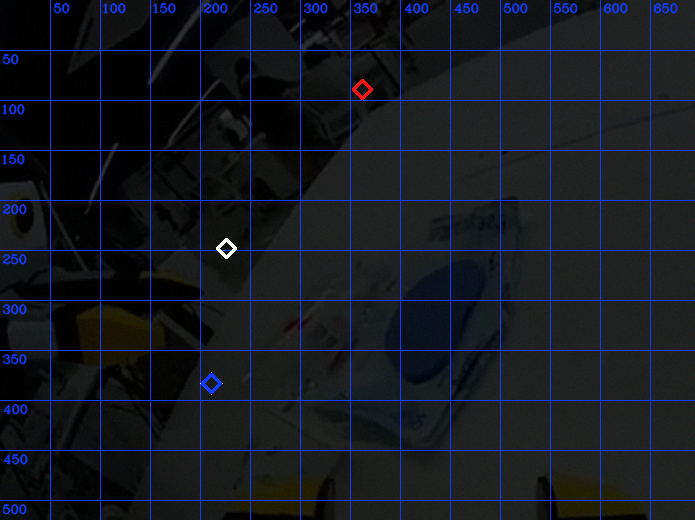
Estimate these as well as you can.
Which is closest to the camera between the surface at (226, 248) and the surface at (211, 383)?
the surface at (211, 383)
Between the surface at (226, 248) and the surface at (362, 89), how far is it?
about 2660 millimeters
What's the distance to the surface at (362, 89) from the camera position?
about 2931 millimeters
